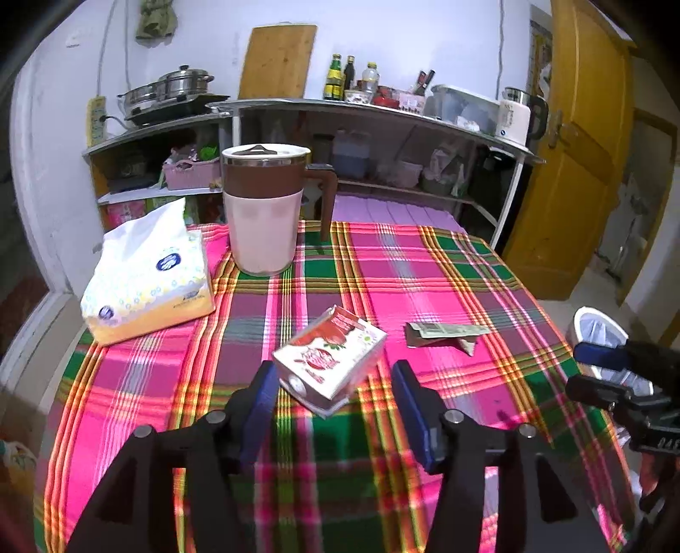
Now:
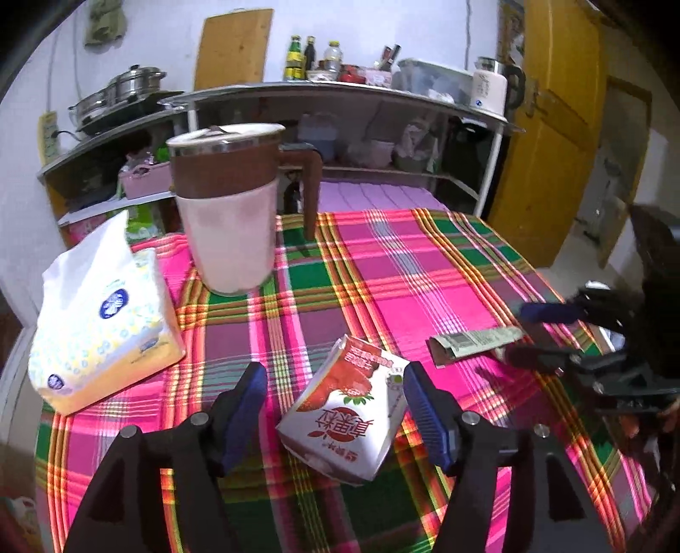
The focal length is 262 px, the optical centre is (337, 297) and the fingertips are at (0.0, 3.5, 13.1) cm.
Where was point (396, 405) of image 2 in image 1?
[361, 355]
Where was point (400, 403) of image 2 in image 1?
[365, 354]
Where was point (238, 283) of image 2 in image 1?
[263, 266]
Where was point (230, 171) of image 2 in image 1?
[267, 180]
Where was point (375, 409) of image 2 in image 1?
[345, 354]
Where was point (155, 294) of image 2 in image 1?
[201, 260]
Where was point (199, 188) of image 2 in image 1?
[243, 190]
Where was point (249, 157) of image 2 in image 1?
[282, 172]
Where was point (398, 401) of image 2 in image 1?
[363, 353]
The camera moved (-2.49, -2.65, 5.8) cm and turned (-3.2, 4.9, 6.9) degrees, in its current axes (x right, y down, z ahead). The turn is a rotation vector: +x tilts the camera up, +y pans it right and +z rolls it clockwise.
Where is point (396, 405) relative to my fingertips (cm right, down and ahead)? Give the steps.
In image 1: (361, 355)
Lens distortion: too large to triangulate
Depth by eye: about 12.4 cm
Right of the camera: about 3.1 cm
Down from the camera: about 5.5 cm
Offset = (right, down, depth) - fingertips = (3.1, 5.5, 12.4) - (0.0, 3.5, 13.1) = (3.1, 2.0, -0.7) cm
Between the fingers? maybe
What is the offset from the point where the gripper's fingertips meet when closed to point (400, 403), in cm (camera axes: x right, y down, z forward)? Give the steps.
In image 1: (365, 354)
Lens distortion: too large to triangulate
Depth by eye: about 12.4 cm
Right of the camera: about 3.2 cm
Down from the camera: about 5.4 cm
Offset = (right, down, depth) - fingertips = (3.2, 5.4, 12.4) - (0.0, 3.5, 13.1) = (3.2, 1.9, -0.7) cm
Between the fingers? maybe
